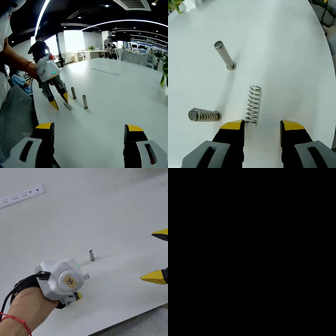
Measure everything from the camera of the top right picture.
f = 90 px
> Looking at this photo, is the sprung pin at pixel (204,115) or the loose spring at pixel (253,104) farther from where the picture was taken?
loose spring
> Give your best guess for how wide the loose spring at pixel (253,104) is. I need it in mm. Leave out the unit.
17
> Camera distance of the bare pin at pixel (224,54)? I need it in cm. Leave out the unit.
11.6
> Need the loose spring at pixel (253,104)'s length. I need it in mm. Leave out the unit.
53
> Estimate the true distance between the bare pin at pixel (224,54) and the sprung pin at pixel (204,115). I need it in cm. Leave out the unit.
8.0
